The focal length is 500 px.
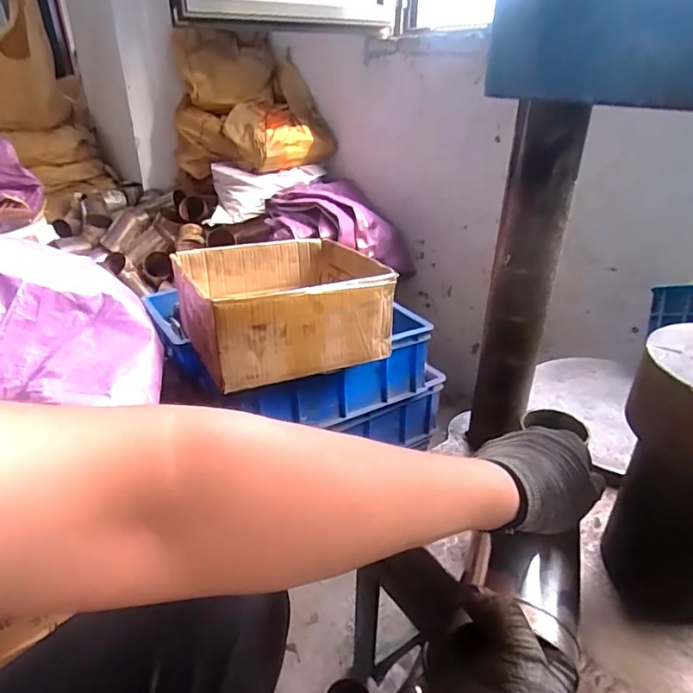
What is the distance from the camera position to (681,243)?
95.0cm

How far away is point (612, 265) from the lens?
103.9cm

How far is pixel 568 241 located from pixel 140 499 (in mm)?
1053

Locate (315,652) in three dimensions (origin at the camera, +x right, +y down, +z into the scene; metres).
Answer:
(-0.051, 0.510, 0.837)

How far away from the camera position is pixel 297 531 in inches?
10.69

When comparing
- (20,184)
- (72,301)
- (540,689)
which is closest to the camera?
(540,689)

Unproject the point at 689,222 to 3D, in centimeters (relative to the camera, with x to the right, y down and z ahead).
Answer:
(63.4, -22.8, 92.7)

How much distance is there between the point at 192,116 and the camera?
1639mm

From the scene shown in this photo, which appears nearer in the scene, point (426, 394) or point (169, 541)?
point (169, 541)

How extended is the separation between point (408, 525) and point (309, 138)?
141.3cm

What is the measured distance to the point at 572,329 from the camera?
1.142 metres

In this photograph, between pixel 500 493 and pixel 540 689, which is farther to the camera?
pixel 500 493

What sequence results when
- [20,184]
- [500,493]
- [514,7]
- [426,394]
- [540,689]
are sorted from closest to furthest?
[540,689] < [500,493] < [514,7] < [426,394] < [20,184]

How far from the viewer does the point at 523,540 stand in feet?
1.321

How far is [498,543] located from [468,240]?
102.5 cm

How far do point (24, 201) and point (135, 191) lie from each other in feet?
1.431

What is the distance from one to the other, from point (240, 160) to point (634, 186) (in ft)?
3.619

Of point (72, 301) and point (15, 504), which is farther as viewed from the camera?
point (72, 301)

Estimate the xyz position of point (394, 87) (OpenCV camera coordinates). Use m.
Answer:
(0.133, -0.719, 1.392)

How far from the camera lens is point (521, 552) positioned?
399mm

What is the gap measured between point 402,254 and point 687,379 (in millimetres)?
1091

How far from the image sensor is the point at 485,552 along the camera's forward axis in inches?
15.91

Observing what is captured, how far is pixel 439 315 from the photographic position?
1468 millimetres
